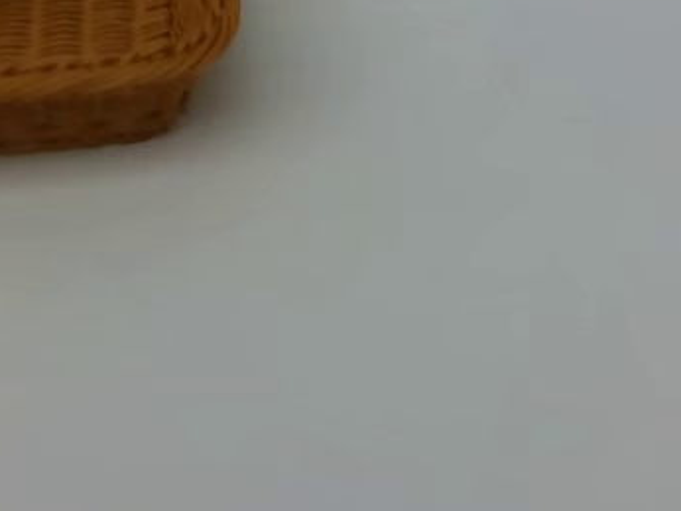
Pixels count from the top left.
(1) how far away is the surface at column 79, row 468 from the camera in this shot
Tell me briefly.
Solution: The surface at column 79, row 468 sits about 0.431 metres away.
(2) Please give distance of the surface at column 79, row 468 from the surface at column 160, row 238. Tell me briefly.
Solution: My estimate is 0.114 metres.
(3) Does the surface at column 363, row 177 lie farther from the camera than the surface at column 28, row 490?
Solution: Yes
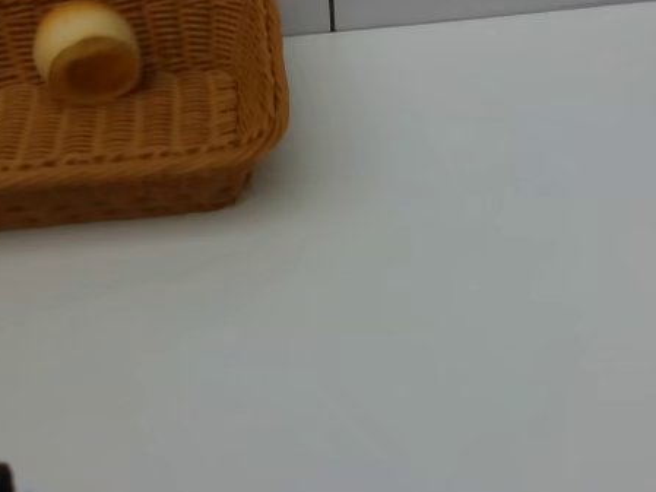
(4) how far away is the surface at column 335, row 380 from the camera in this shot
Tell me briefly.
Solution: The surface at column 335, row 380 sits about 0.486 metres away.
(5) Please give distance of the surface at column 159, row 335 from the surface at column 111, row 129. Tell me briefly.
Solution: My estimate is 0.206 metres.
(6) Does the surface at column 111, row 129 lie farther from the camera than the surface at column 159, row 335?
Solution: Yes
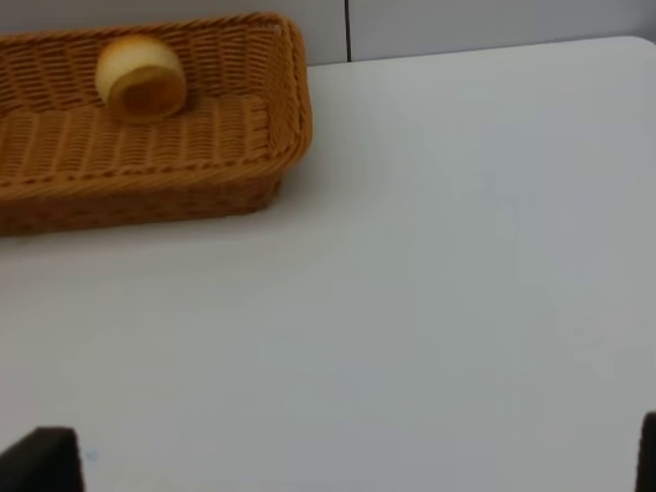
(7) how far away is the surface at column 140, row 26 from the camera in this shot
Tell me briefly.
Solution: The surface at column 140, row 26 sits about 0.617 metres away.
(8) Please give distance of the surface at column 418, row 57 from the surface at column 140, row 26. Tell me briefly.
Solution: My estimate is 0.241 metres.
